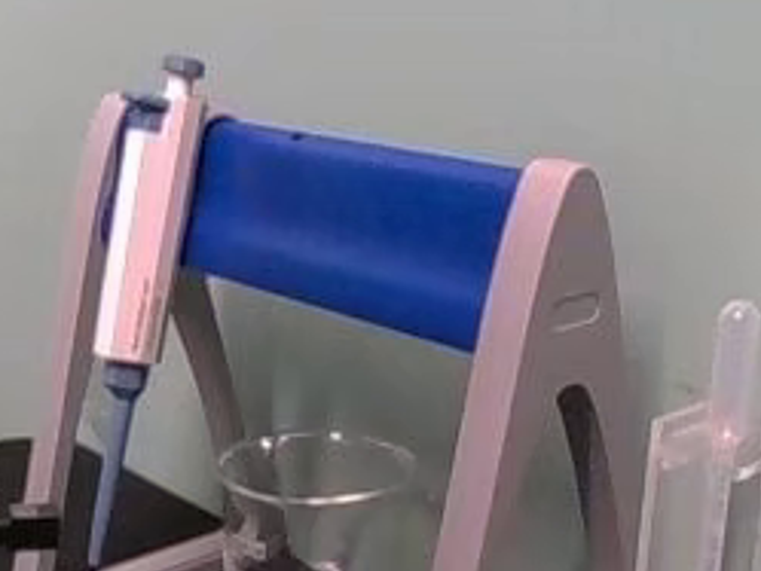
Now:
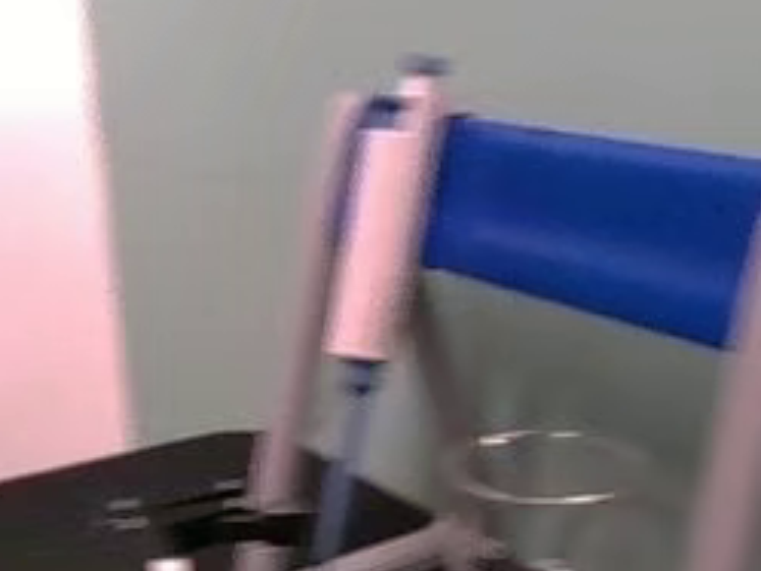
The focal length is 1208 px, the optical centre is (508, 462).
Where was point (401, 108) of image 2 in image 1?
[164, 110]
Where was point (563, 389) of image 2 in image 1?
[341, 392]
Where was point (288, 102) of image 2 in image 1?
[66, 102]
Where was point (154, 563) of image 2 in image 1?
out of view
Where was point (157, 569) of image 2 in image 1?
out of view
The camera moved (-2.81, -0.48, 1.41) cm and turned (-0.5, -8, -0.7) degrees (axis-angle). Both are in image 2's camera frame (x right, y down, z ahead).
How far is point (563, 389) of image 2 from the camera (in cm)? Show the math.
In image 1: (341, 392)
Lens distortion: small
Without the rotation = (341, 392) rotated by (0.5, 8, 0.7) degrees = (512, 381)
Disparity in x = 512 - 563 = -51 px
Pixels from centre = 512 - 508 = 4 px
Depth = (focal length * move right - pixels from centre * move ahead) / disparity = (1208 * (-2.81) - 4 * 1.41) / (-51) = (-3394.48 - 5.64) / (-51) = -3400.12 / (-51) = 66.7 cm
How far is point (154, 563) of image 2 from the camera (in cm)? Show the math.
In image 1: out of view, so can't triangulate
Depth by eye ≈ 41.8 cm
